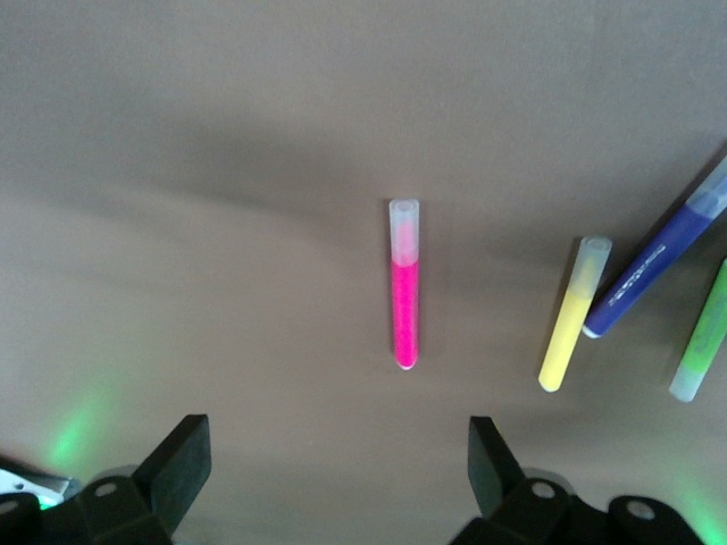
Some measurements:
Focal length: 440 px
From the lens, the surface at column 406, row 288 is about 25.7 centimeters away.
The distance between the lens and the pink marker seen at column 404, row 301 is 26.4 centimeters.
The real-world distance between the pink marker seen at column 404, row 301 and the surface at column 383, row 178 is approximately 7.9 centimeters.
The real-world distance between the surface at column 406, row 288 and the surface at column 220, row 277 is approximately 11.5 centimeters.
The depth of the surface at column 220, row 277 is 27.3 centimeters.
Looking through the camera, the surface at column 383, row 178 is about 22.0 centimeters away.
